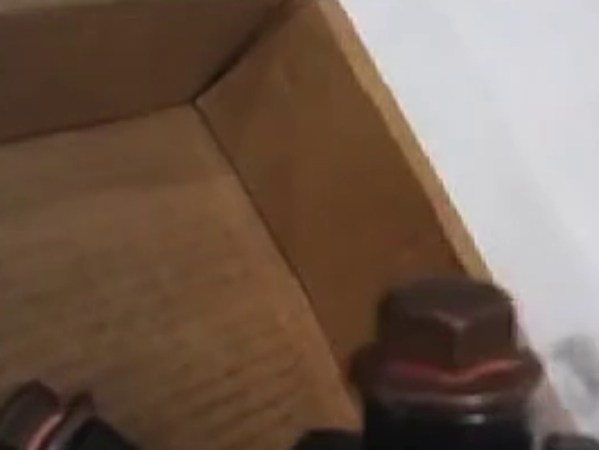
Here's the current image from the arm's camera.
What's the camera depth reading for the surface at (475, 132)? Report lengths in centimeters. roughly 29.4 cm
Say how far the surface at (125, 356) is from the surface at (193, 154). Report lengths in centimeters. roughly 4.8 cm
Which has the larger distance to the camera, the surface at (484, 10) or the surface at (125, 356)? the surface at (484, 10)
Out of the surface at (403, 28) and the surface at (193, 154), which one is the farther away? the surface at (403, 28)
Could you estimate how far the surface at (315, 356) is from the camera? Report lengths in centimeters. roughly 23.2 cm
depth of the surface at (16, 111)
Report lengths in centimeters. roughly 20.9 cm
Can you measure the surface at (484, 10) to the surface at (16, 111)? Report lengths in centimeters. roughly 15.7 cm
